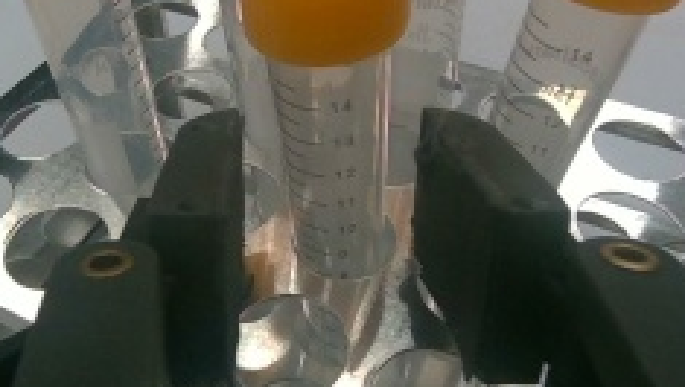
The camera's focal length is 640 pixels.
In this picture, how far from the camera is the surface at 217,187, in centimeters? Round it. That's 8 centimeters.
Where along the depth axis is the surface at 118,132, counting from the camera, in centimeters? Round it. 11 centimeters from the camera.
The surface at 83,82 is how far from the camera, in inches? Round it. About 4 inches from the camera.
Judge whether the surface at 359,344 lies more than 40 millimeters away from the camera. Yes.
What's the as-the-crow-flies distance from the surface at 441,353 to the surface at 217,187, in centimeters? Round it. Just about 4 centimeters.
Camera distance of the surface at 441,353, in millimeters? I'd say 95 millimeters.
